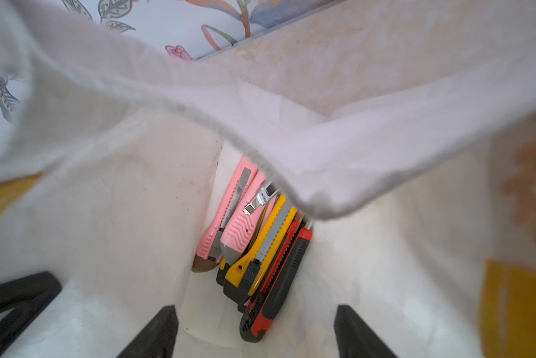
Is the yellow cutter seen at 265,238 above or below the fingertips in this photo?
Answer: above
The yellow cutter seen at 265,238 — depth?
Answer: 24.7 centimetres
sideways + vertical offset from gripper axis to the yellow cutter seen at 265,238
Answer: 0.9 centimetres to the right, then 6.3 centimetres down
